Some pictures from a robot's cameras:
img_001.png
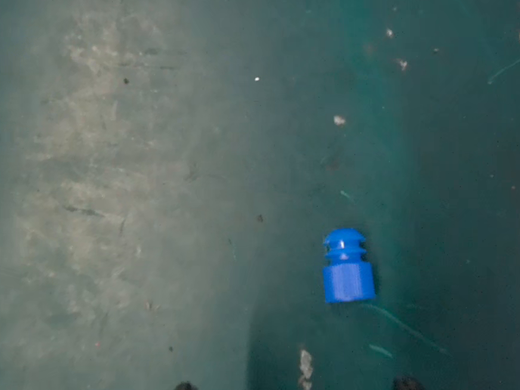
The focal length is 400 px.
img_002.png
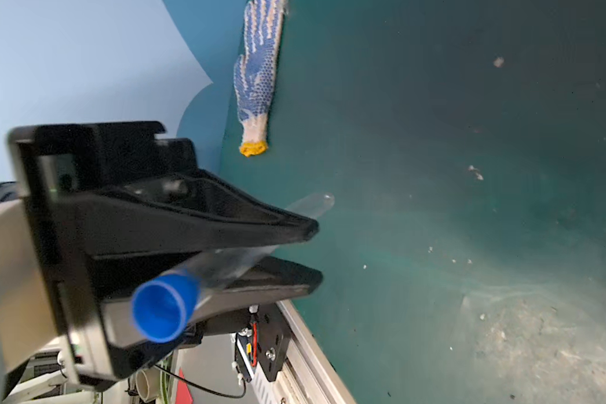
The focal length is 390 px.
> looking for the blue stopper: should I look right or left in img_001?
right
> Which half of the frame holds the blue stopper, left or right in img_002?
left
